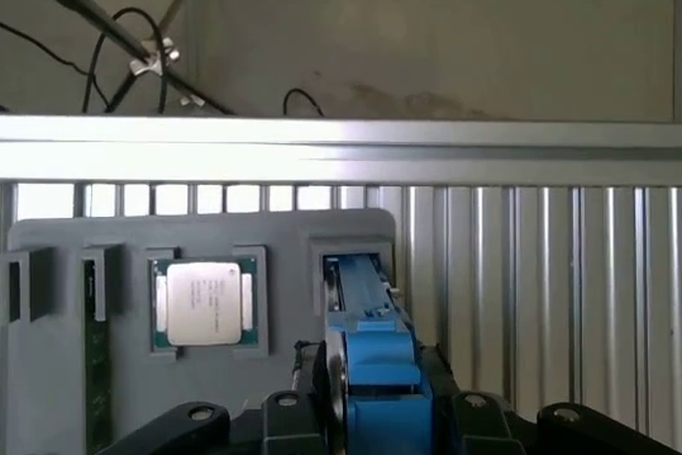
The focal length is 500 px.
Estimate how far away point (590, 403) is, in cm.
28.8
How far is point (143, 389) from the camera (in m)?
0.265
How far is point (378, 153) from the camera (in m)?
0.287
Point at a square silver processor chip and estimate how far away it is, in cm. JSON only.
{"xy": [204, 289], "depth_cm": 25.4}
